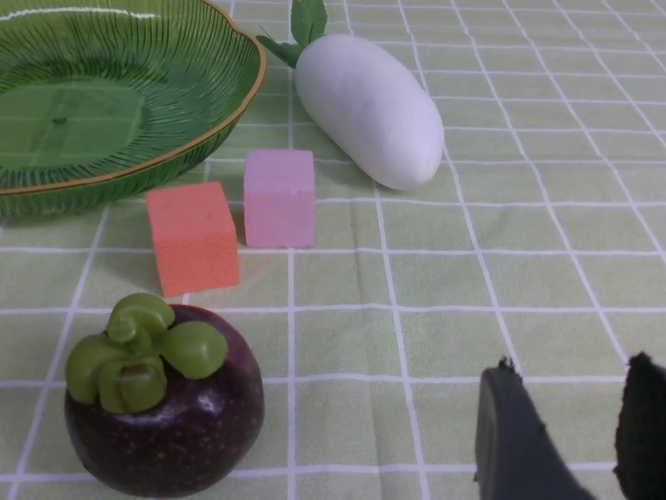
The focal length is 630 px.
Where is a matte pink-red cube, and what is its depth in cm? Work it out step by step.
Pixel: (280, 174)
Endpoints: (279, 150), (279, 247)
Span in the image = 247 - 150 = 97 px
Real span ≈ 4.8 cm
Depth = focal length · real span / span in the image = 630 · 4.8 / 97 = 31.2 cm
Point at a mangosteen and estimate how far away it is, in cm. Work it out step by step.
Pixel: (163, 405)
Endpoints: (90, 472), (232, 327)
Span in the image = √((232 - 90)² + (472 - 327)²) = 203 px
Real span ≈ 6.3 cm
Depth = focal length · real span / span in the image = 630 · 6.3 / 203 = 19.6 cm
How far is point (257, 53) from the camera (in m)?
0.374
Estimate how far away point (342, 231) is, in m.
0.324
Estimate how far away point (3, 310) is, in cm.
27.7
